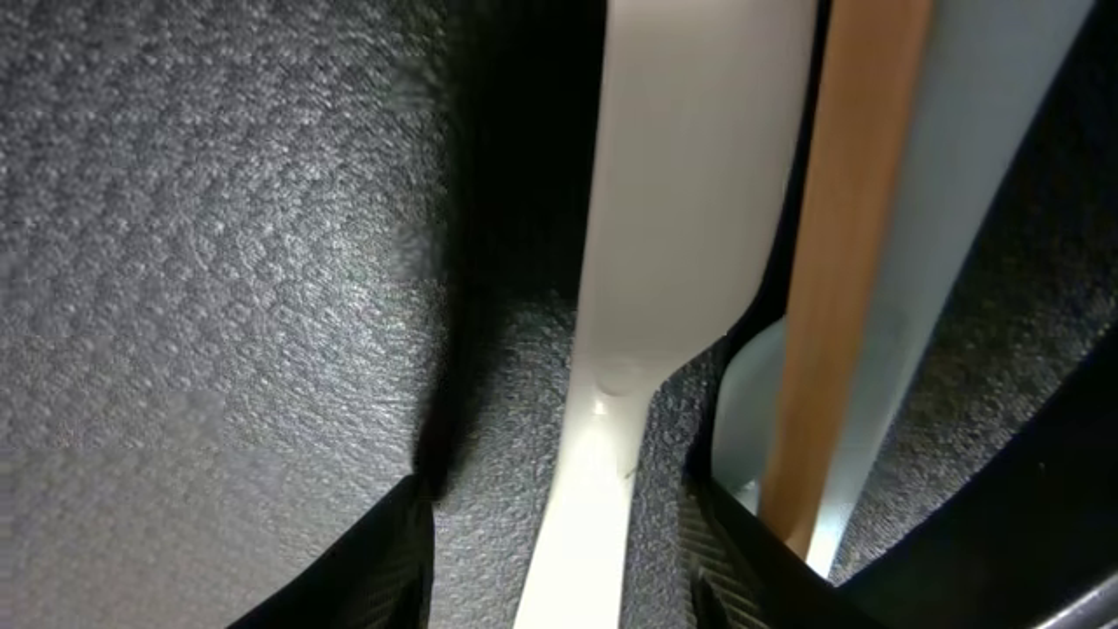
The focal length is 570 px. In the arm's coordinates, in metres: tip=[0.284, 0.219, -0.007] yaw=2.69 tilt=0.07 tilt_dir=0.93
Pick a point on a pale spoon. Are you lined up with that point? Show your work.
Pale spoon: pixel (673, 210)
Where the gripper would land: (553, 501)
Error right in the image: about 0.015 m
Error up in the image: about 0.053 m
Image right, in the arm's axes = (cos(yaw), sin(yaw)) = (cos(2.69), sin(2.69)) = (-0.900, 0.436)
Image up, in the arm's axes = (-sin(yaw), cos(yaw)) = (-0.436, -0.900)
Move = error right * image right + error up * image up = 0.015 * (-0.900, 0.436) + 0.053 * (-0.436, -0.900) = (-0.037, -0.041) m
Target = tip + move = (0.284, 0.219) + (-0.037, -0.041) = (0.247, 0.178) m
Distance to move = sqrt((-0.037)^2 + (-0.041)^2) = 0.055 m
Lined up (within 0.02 m)? 0.055 >= 0.02, so no
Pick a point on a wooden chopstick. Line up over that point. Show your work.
Wooden chopstick: pixel (853, 264)
Where the gripper would land: (553, 501)
Error right in the image: about 0.039 m
Error up in the image: about 0.046 m
Image right, in the arm's axes = (cos(yaw), sin(yaw)) = (cos(2.69), sin(2.69)) = (-0.900, 0.436)
Image up, in the arm's axes = (-sin(yaw), cos(yaw)) = (-0.436, -0.900)
Move = error right * image right + error up * image up = 0.039 * (-0.900, 0.436) + 0.046 * (-0.436, -0.900) = (-0.055, -0.024) m
Target = tip + move = (0.284, 0.219) + (-0.055, -0.024) = (0.229, 0.195) m
Distance to move = sqrt((-0.055)^2 + (-0.024)^2) = 0.060 m
Lined up before moving (within 0.02 m)? 0.060 >= 0.02, so no
